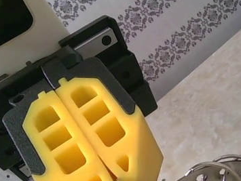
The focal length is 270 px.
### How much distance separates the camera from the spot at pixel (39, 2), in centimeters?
Approximately 13.4 cm.

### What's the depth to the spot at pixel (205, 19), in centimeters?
Approximately 76.5 cm.

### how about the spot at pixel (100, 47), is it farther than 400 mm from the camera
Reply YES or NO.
NO.

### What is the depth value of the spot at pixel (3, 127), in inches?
Approximately 5.7 in.

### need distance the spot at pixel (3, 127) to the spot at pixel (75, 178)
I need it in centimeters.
Approximately 6.4 cm.

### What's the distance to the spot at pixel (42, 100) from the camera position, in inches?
Approximately 4.9 in.

